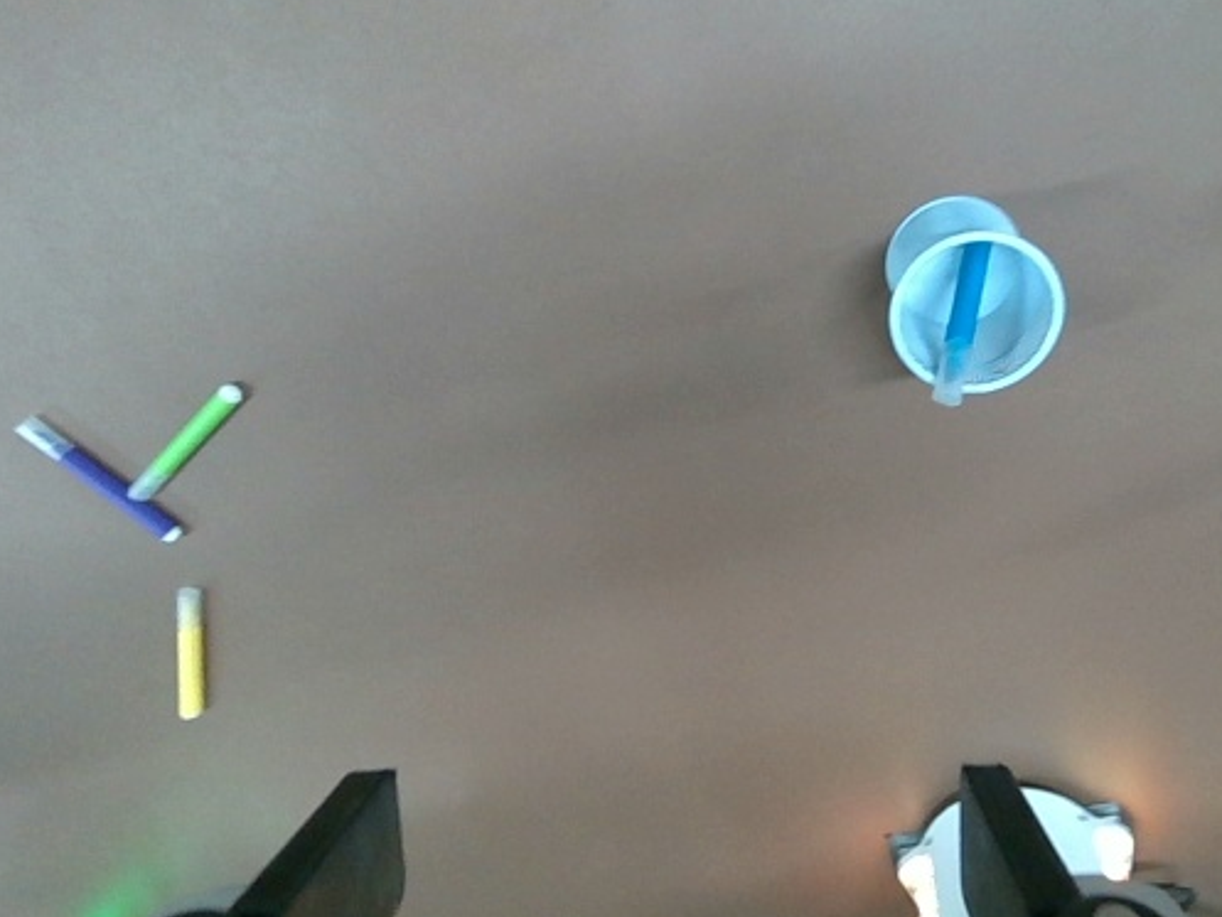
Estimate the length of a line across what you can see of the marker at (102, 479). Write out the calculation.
True span ≈ 13.4 cm
Edges: (25, 423), (180, 536)
Span in the image = sqrt((180 - 25)^2 + (536 - 423)^2) = 192 px
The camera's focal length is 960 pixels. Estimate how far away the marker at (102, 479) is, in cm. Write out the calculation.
Distance from the camera = focal length * true span / span in the image = 960 * 13.4 / 192 = 67.0 cm
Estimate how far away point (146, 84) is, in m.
0.587
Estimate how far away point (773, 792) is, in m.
0.791
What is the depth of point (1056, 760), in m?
0.749
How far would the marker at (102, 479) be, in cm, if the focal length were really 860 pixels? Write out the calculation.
Distance from the camera = focal length * true span / span in the image = 860 * 13.4 / 192 = 60.0 cm
